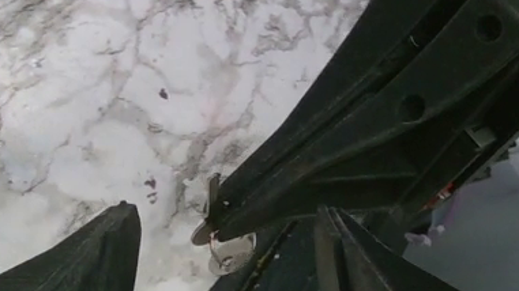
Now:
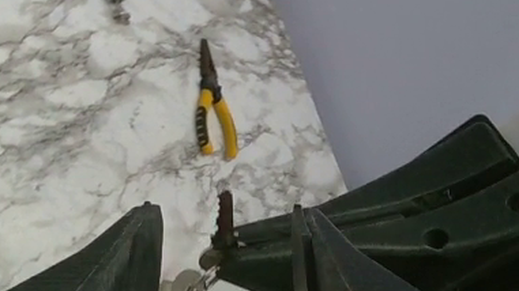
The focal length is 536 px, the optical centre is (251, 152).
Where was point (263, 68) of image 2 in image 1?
out of view
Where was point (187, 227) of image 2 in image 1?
[222, 61]
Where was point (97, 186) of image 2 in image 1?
[106, 44]
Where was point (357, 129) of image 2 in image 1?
out of view
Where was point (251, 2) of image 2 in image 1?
out of view
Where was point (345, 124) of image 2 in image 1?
out of view
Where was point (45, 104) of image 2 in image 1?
out of view
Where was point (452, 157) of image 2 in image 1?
moved
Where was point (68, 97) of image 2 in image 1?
out of view
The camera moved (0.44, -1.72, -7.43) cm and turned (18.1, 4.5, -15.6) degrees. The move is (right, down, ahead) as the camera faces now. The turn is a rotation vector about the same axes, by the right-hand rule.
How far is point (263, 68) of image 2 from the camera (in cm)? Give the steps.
Match in image 1: out of view, so can't triangulate
Estimated depth ≈ 79.2 cm
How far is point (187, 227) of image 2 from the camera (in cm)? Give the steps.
Match in image 1: (222, 61)
Lens distortion: small
Without the rotation = (222, 61) rotated by (-18.1, -4.5, 15.6) degrees = (183, 219)
Shift in y = 219 - 227 = -8 px, too small to triangulate
Estimated depth ≈ 57.3 cm
